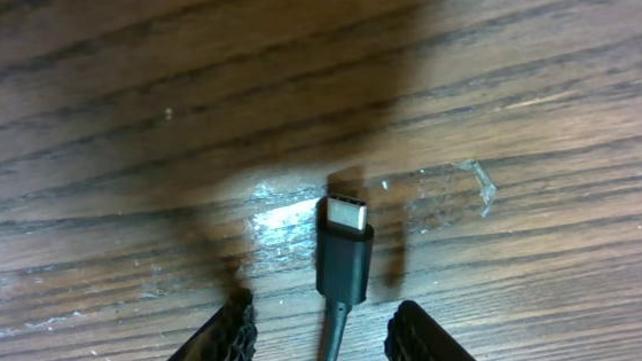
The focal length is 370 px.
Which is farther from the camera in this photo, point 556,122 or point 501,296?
point 501,296

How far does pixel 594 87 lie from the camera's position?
2.69 inches

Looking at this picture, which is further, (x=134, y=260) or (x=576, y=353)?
(x=576, y=353)

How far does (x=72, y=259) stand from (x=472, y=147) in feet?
0.293

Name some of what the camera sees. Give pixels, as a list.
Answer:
- thin black charger cable (343,246)

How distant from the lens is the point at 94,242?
80 millimetres

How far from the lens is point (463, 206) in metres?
0.083

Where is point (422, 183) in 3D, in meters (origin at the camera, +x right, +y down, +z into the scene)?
(0.022, 0.001, 0.078)

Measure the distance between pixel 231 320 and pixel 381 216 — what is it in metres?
0.039

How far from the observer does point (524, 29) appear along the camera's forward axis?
0.061m

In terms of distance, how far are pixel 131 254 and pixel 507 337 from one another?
0.112m

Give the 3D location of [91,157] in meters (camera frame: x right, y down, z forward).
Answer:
(-0.042, -0.004, 0.069)

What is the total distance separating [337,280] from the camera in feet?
0.274

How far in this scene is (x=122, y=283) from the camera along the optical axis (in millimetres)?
88

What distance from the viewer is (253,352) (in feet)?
0.340

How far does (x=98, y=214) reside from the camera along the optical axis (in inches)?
3.01

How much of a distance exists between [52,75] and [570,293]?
134mm

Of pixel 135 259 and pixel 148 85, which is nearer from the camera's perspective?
pixel 148 85
